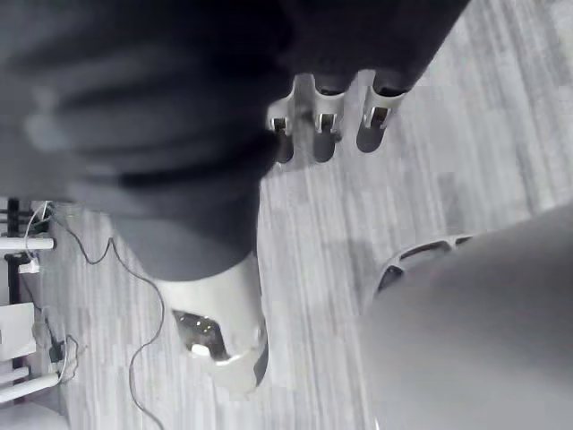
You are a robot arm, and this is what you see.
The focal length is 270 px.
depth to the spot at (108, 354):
43 in
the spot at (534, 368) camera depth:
5 in
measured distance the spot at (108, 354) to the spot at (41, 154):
53 in
